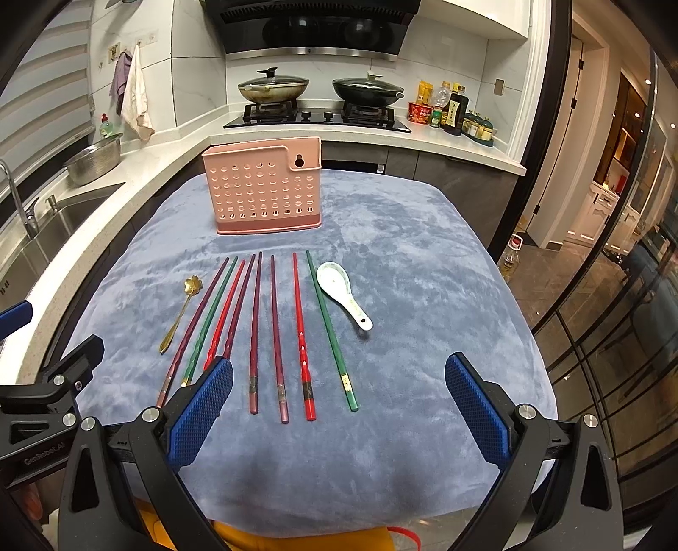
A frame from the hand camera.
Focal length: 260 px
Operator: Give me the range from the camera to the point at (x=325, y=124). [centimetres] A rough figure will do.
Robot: 88 centimetres
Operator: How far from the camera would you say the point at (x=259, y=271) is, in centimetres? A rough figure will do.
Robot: 36 centimetres
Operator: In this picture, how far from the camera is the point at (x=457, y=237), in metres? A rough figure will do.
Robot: 0.45 metres
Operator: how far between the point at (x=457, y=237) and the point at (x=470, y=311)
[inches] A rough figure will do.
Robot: 7 inches
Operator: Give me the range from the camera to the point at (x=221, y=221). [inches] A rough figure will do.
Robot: 16 inches
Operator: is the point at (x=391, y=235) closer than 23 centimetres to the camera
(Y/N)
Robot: N
